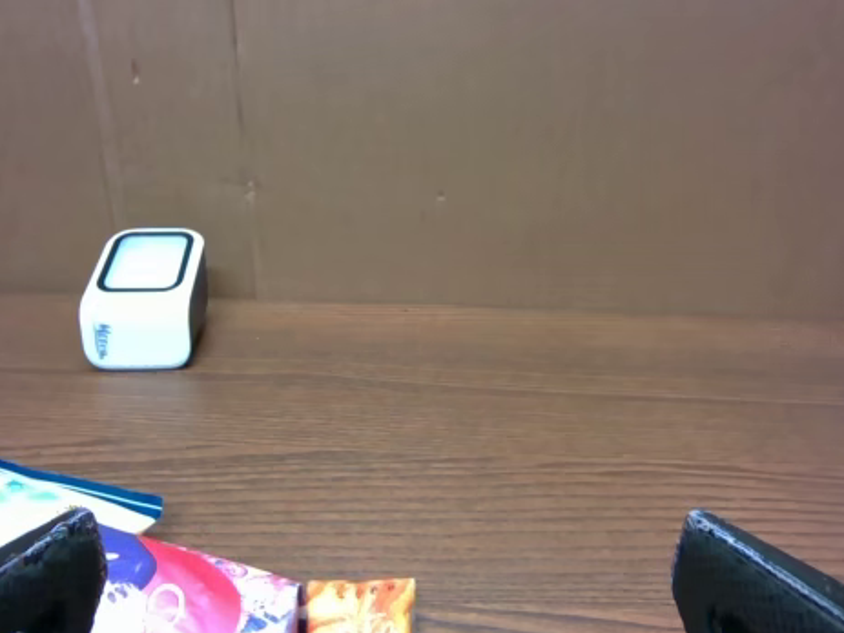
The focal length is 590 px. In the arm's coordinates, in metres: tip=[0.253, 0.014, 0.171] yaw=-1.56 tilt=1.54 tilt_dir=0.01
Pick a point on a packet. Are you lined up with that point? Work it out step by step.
Packet: at (360, 612)
Spot straight below the gripper: below the picture
Offset right in the picture ≈ -0.010 m
Offset up in the picture ≈ 0.108 m
Picture right, in the arm's axes = (cos(yaw), sin(yaw)) = (cos(-1.56), sin(-1.56)) = (0.011, -1.000)
Picture up, in the arm's axes = (-sin(yaw), cos(yaw)) = (1.000, 0.011)
Move = offset right × picture right + offset up × picture up = -0.010 × (0.011, -1.000) + 0.108 × (1.000, 0.011) = (0.108, 0.011) m
New position = tip + move = (0.253, 0.014) + (0.108, 0.011) = (0.361, 0.025) m
Distance to move = √(0.108² + 0.011²) = 0.109 m
Lined up (within 0.02 m)? 0.109 ≥ 0.02, so no
